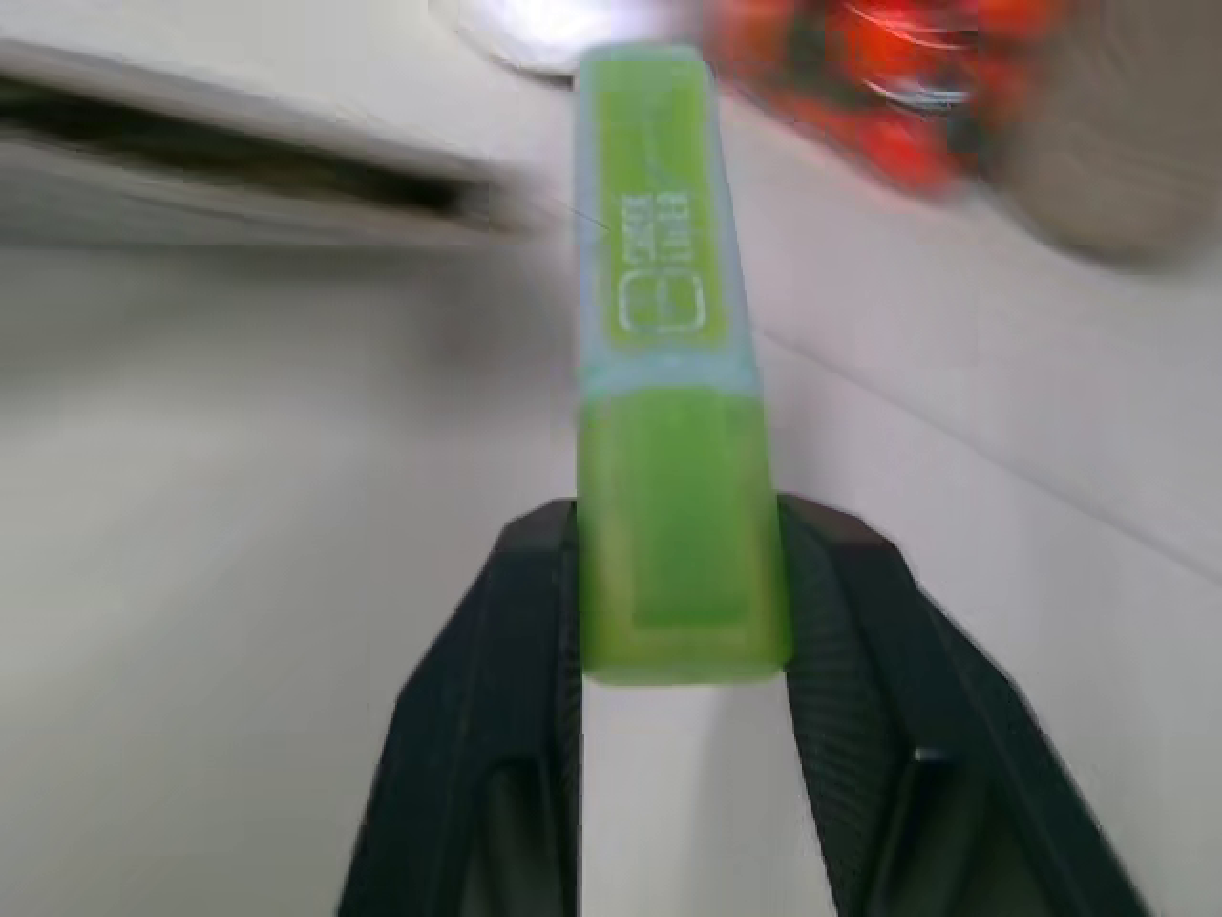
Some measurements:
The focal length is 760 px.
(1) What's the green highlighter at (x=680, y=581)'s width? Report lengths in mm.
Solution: 22 mm
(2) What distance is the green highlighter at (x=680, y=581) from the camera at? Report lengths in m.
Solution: 0.084 m
